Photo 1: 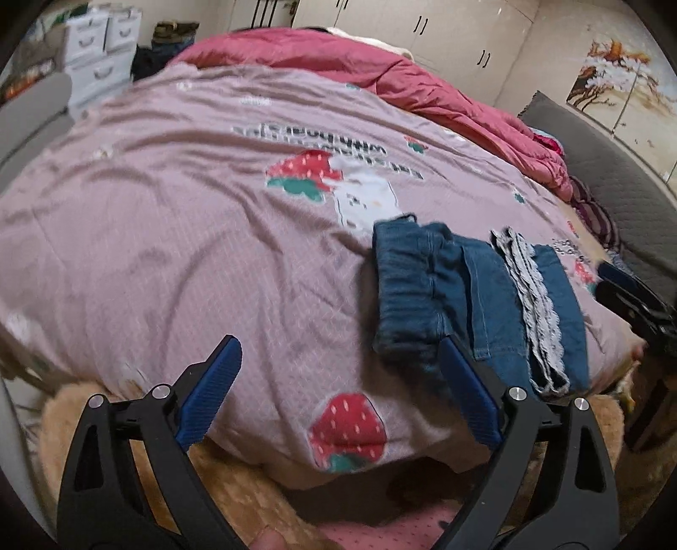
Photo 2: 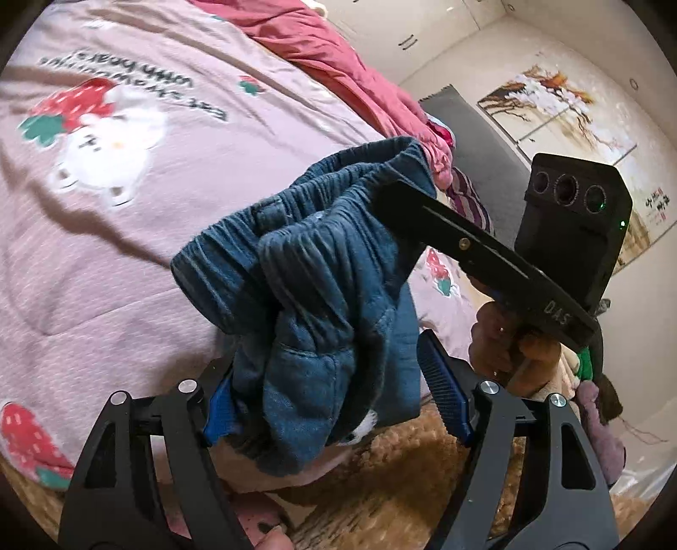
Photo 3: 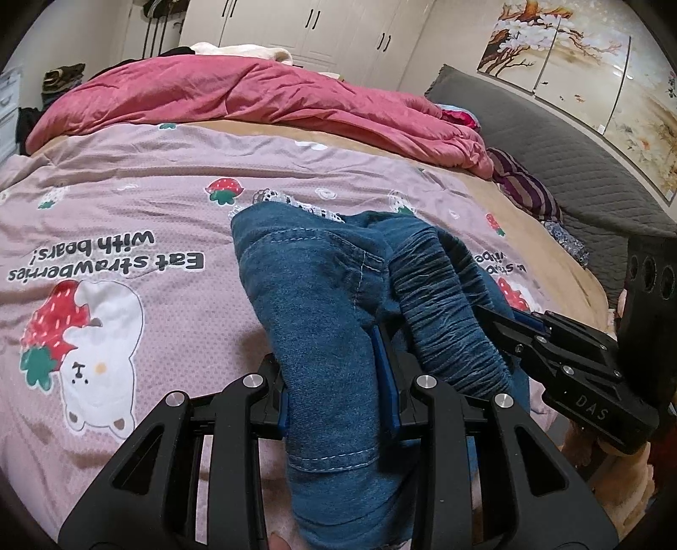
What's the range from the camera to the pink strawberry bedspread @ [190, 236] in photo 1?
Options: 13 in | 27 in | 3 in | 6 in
6 in
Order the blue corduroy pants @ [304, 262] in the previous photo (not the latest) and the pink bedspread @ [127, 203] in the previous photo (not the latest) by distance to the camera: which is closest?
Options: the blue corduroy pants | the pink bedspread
the blue corduroy pants
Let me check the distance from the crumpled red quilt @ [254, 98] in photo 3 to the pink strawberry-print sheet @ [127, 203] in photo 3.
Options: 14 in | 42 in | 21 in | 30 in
21 in
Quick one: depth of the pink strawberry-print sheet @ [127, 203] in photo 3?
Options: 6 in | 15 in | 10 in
10 in
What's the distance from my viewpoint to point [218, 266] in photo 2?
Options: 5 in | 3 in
3 in
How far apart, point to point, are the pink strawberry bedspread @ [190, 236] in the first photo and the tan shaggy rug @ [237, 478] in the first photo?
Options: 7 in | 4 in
7 in
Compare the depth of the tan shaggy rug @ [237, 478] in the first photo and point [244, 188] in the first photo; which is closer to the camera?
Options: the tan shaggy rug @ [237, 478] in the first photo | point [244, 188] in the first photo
the tan shaggy rug @ [237, 478] in the first photo
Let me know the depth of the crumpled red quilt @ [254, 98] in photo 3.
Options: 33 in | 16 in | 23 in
23 in
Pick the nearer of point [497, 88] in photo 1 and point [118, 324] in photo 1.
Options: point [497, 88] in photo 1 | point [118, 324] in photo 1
point [118, 324] in photo 1
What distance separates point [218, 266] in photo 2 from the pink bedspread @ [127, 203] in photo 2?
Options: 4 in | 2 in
4 in
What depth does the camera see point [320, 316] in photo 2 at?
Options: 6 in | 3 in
3 in
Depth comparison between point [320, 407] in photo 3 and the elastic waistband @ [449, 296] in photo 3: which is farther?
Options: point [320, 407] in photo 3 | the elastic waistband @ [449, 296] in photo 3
the elastic waistband @ [449, 296] in photo 3
